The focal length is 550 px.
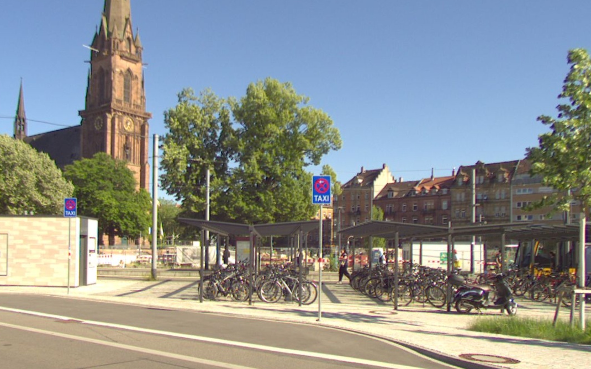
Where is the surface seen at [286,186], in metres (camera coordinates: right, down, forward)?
(-1.17, 0.23, 61.79)

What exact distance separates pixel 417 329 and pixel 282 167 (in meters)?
48.0

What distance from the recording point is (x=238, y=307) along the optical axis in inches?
622

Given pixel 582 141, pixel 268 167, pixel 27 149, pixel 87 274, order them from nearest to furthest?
pixel 582 141 < pixel 87 274 < pixel 268 167 < pixel 27 149

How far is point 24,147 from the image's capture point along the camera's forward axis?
237 ft

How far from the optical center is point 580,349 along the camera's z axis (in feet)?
32.4

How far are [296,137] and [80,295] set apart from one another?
45.4 m

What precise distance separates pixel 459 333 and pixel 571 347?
6.55 ft

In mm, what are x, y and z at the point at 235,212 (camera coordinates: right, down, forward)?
(-7078, 3201, 63919)

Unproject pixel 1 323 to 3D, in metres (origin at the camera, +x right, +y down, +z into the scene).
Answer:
(-6.11, 2.81, 10.61)

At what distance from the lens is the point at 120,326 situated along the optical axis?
1091 cm

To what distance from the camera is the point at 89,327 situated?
10.8 metres

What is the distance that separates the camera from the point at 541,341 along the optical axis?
10986mm

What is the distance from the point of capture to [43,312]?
42.8 ft

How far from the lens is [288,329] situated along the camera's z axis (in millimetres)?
11056

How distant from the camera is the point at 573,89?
505 inches

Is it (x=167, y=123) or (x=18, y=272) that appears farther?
(x=167, y=123)

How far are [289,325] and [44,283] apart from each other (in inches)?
533

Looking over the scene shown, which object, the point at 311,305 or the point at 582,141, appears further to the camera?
the point at 311,305

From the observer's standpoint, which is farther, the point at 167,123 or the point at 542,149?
the point at 167,123

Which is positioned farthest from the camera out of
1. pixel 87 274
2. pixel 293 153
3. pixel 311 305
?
pixel 293 153

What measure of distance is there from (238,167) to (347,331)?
51.2 metres

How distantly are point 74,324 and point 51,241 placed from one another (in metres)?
10.6
